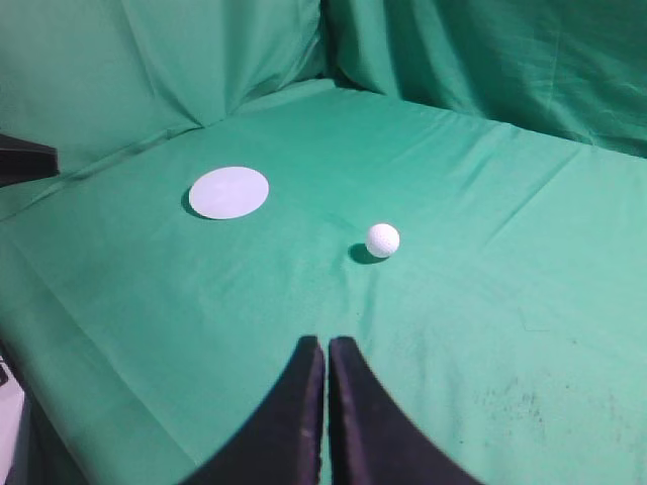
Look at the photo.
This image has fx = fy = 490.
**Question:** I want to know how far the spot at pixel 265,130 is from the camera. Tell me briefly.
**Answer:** The distance from the camera to the spot at pixel 265,130 is 0.942 meters.

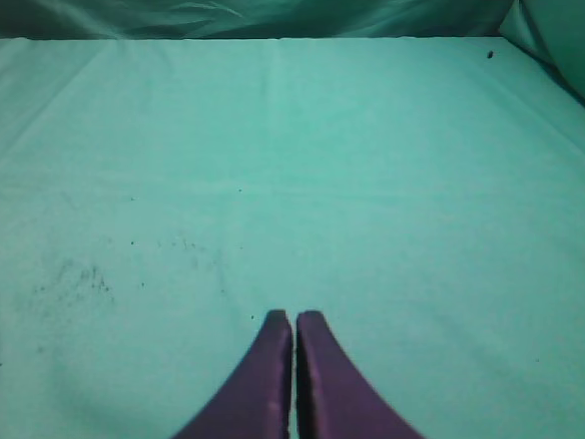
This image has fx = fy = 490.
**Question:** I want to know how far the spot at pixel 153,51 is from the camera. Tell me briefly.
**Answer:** The distance from the camera to the spot at pixel 153,51 is 0.638 meters.

